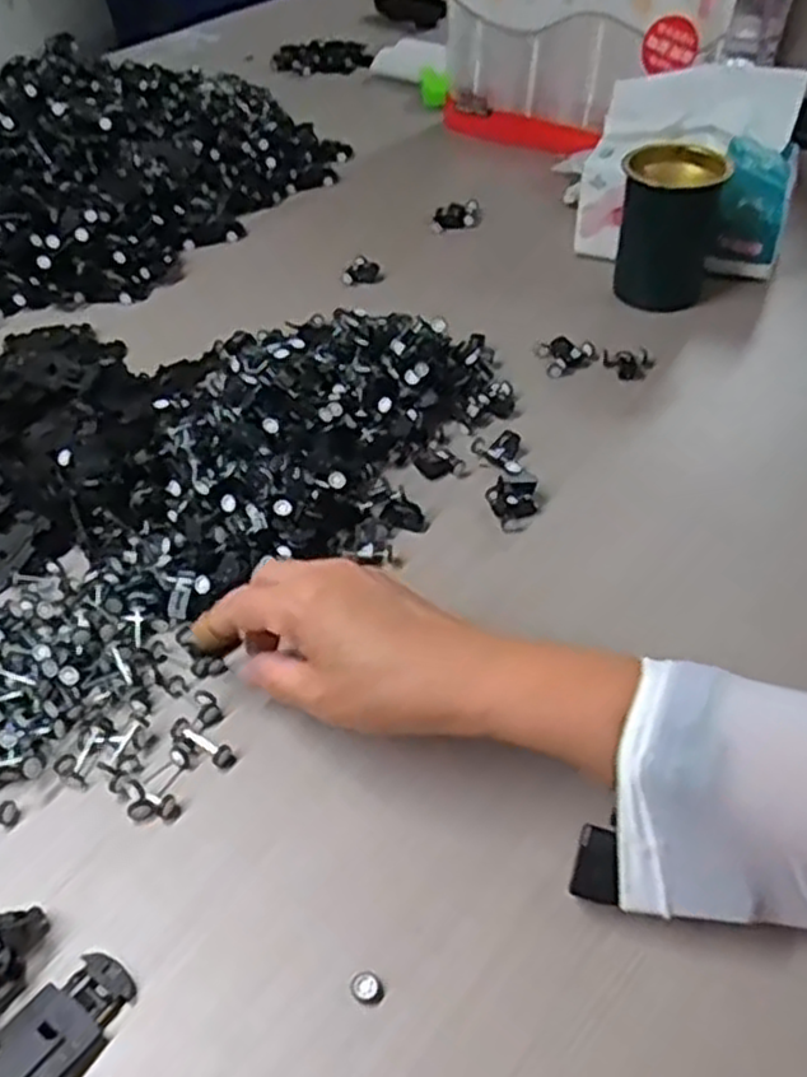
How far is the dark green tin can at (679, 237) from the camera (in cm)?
69.0
